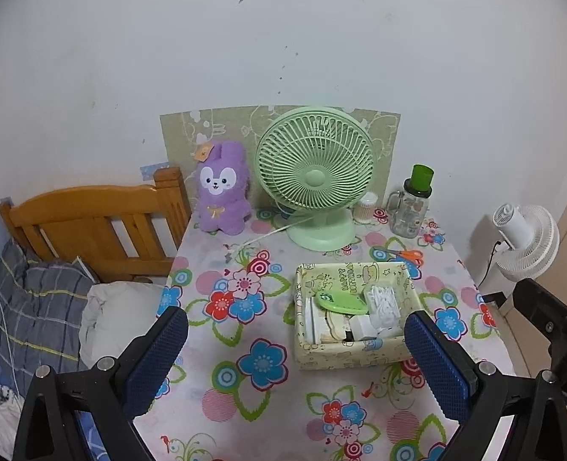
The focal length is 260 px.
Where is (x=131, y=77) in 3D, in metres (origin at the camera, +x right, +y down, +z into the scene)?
(-0.378, -0.376, 0.482)

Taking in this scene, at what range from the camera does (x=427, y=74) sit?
0.495 meters

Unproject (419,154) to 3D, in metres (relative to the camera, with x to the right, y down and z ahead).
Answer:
(0.382, -0.216, 0.645)

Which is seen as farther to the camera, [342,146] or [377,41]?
[377,41]

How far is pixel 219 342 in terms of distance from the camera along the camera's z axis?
1.413 ft

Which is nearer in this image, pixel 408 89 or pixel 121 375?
pixel 121 375

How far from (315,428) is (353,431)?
0.059m

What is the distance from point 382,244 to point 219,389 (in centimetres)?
49.3

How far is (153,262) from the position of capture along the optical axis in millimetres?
827

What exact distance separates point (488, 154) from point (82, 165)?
128.7 cm

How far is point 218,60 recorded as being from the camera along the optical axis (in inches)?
19.09

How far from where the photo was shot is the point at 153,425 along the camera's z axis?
0.297 metres

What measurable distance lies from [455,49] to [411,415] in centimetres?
81.0

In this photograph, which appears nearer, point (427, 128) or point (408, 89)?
point (408, 89)

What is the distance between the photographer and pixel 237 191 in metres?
0.611

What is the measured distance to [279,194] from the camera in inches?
20.03

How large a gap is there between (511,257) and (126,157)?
1.267 m

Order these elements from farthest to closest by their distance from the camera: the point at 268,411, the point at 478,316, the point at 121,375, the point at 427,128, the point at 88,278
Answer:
the point at 88,278 → the point at 427,128 → the point at 478,316 → the point at 268,411 → the point at 121,375

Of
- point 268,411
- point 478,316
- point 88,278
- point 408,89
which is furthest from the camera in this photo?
point 88,278

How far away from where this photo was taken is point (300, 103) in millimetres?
564

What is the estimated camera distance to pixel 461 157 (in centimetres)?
64.3

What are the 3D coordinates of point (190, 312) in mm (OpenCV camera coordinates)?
(-186, 163, 479)

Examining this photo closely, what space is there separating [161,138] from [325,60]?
44.9 centimetres
